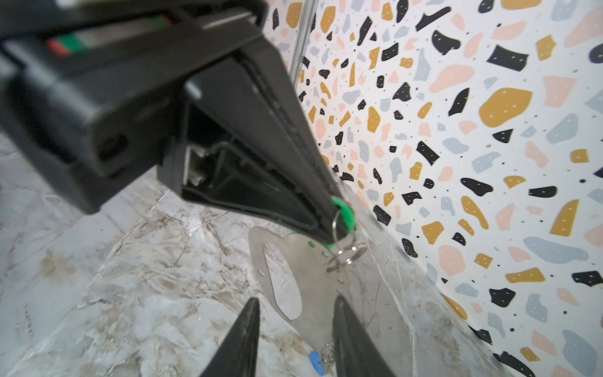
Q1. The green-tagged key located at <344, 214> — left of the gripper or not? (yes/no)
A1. No

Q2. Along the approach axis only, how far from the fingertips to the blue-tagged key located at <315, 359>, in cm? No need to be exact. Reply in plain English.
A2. Only counting the approach direction, the blue-tagged key located at <315, 359> is forward of the fingertip plane by 11 cm.

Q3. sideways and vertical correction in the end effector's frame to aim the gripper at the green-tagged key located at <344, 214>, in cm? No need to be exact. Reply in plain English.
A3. Aligning the claw with the green-tagged key located at <344, 214> in the tool frame takes 2 cm to the right and 4 cm up.

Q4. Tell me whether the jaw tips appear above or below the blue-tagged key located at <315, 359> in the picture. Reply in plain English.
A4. The jaw tips appear above the blue-tagged key located at <315, 359> in the picture.

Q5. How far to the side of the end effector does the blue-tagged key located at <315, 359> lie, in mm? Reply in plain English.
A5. The lateral move that lines the hand up with the blue-tagged key located at <315, 359> is 31 mm to the right.

